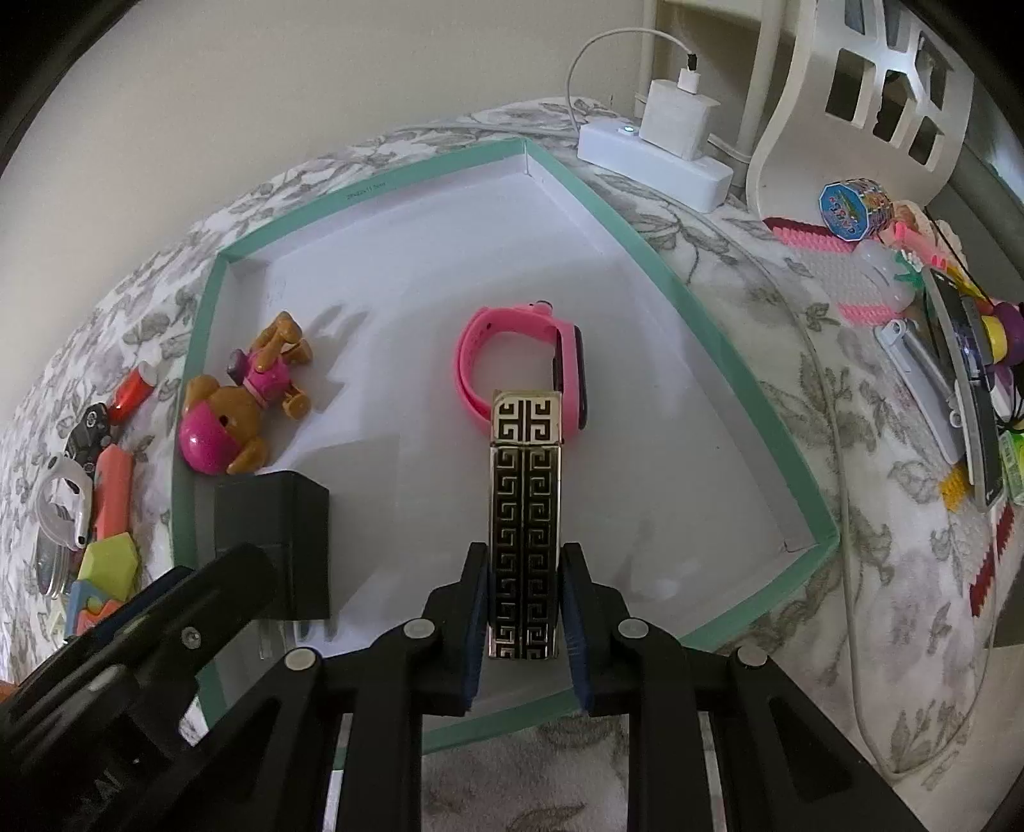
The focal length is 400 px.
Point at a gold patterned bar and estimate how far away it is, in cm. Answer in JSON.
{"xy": [524, 420], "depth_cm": 11.1}
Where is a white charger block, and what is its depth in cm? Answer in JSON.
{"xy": [609, 143], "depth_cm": 21.8}
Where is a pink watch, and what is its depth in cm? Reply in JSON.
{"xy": [531, 319], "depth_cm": 15.4}
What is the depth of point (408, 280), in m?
0.189
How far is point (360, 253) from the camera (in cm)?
20.4
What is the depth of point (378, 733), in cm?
4.8
